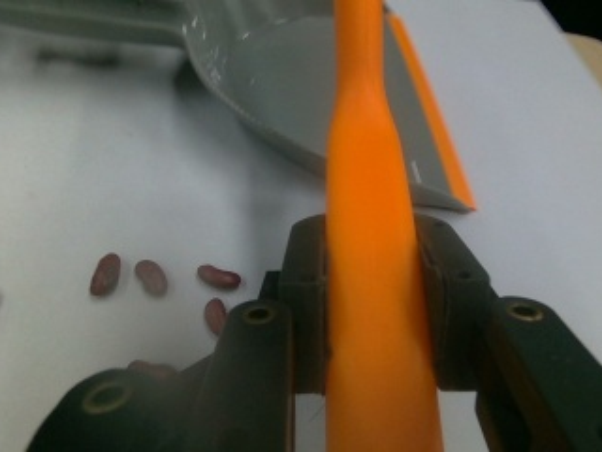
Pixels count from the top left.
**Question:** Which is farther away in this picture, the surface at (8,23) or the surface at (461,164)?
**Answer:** The surface at (461,164)

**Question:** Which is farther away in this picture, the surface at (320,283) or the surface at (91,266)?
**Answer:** The surface at (91,266)

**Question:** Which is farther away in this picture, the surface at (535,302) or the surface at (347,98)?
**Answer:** The surface at (347,98)

